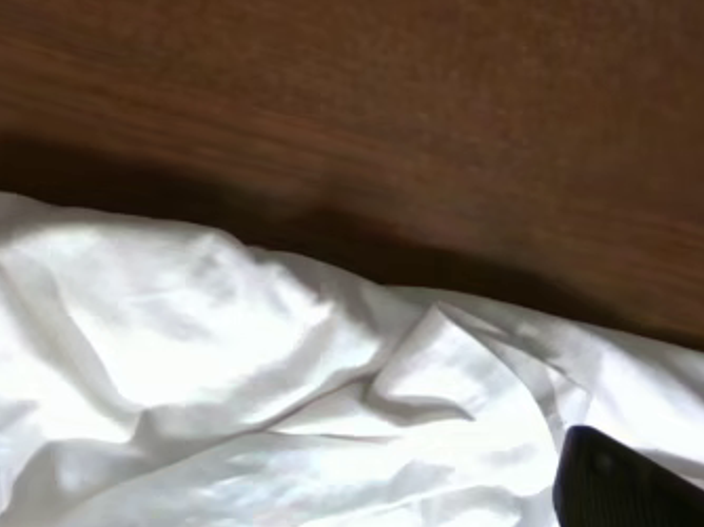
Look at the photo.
Would you say the cloth at [237, 422] is less than 10 cm from the gripper's fingertips? No
